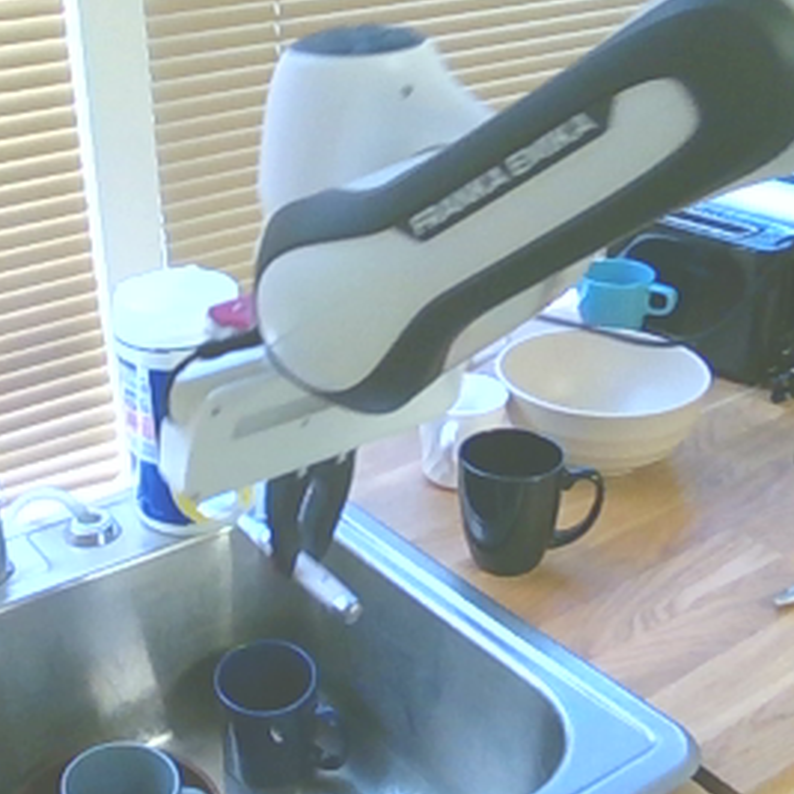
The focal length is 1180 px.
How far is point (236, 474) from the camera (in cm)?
68.2
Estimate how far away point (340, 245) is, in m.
0.492
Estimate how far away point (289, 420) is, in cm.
68.5
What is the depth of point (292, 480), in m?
0.723
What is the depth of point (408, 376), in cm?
50.0
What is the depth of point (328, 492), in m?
0.747
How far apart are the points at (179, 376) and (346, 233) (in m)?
0.183
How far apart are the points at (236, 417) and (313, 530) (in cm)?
13.5
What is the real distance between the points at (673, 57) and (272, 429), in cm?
34.5
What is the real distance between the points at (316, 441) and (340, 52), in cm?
23.4
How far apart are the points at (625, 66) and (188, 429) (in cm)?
32.6
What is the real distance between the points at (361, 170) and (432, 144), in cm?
3.9
